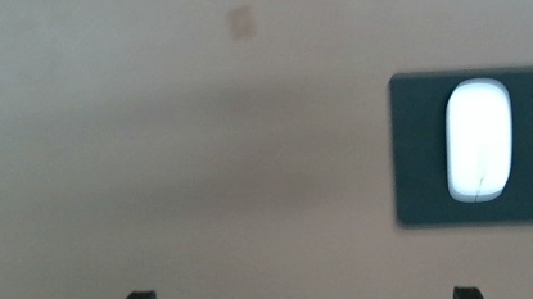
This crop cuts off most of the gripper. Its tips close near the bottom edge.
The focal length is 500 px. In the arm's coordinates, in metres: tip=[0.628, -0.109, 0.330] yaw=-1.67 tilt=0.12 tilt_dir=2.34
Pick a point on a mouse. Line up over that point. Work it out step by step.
Mouse: pixel (479, 107)
Going straight down, the gripper lands at: (356, 110)
Gap right in the picture ≈ 0.121 m
Gap up in the picture ≈ 0.002 m
Picture right, in the arm's axes = (cos(yaw), sin(yaw)) = (cos(-1.67), sin(-1.67)) = (-0.099, -0.995)
Picture up, in the arm's axes = (-sin(yaw), cos(yaw)) = (0.995, -0.099)
Move = gap right × picture right + gap up × picture up = 0.121 × (-0.099, -0.995) + 0.002 × (0.995, -0.099) = (-0.010, -0.121) m
Goal = tip + move = (0.628, -0.109) + (-0.010, -0.121) = (0.618, -0.230) m
Distance to move = √((-0.010)² + (-0.121)²) = 0.121 m
Already lined up (within 0.02 m)? 0.121 ≥ 0.02, so no
